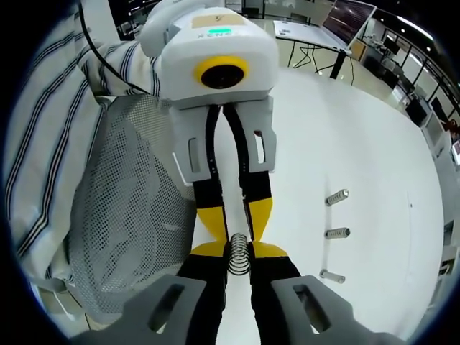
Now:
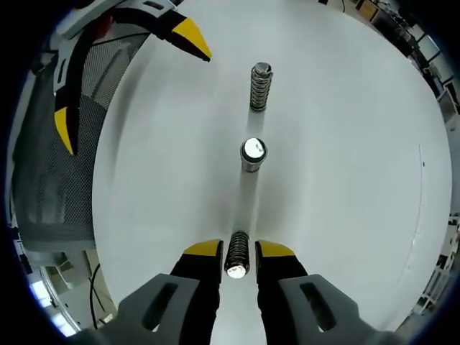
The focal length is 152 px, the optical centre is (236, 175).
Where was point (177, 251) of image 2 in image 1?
hidden
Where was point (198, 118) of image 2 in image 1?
[300, 211]
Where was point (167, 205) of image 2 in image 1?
hidden
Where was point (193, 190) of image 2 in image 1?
[301, 253]
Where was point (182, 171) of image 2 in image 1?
[295, 243]
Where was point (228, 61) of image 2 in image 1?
[308, 167]
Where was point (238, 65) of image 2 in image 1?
[314, 171]
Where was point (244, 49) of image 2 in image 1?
[314, 156]
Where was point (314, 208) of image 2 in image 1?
[353, 251]
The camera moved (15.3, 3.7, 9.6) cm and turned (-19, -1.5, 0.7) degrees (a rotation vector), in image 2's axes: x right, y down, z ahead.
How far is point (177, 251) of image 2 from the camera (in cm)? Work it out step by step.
Match in image 1: hidden, so can't triangulate
Estimated depth ≈ 13.5 cm
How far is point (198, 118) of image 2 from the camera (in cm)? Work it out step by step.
Match in image 1: (300, 211)
Lens distortion: too large to triangulate
Estimated depth ≈ 14.4 cm
